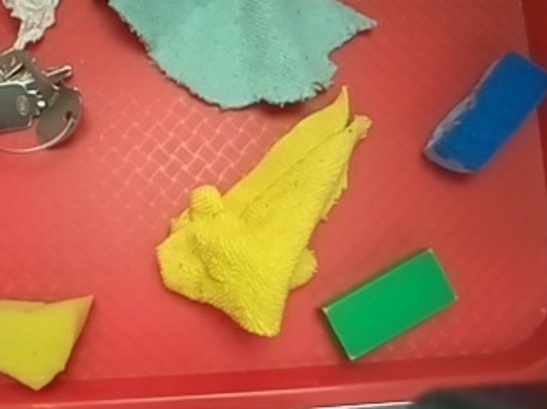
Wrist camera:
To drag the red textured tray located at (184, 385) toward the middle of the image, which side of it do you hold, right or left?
right
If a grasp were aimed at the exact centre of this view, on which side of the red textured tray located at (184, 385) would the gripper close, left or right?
right
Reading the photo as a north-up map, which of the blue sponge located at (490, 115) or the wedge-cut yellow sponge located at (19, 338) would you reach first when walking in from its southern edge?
the wedge-cut yellow sponge
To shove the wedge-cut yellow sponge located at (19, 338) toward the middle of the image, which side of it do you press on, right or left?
left
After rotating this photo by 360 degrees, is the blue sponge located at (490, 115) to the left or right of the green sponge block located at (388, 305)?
right
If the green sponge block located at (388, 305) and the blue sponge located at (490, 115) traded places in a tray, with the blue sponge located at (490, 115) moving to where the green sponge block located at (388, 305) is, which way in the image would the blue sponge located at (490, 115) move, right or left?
left
